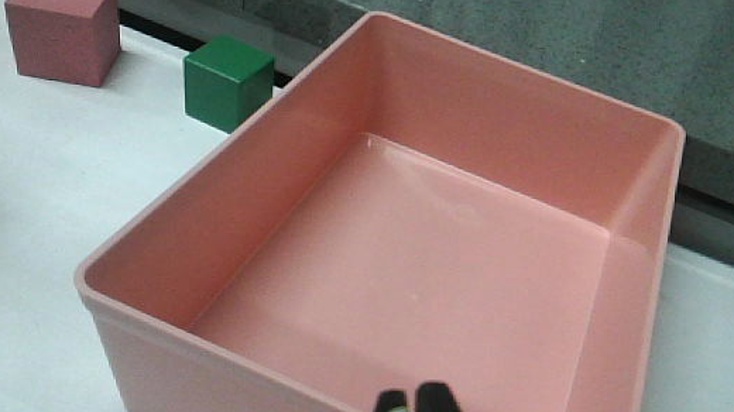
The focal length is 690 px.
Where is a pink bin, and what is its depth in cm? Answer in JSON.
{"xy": [445, 213], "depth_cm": 51.9}
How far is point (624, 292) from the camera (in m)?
0.415
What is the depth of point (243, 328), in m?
0.405
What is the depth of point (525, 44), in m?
0.545
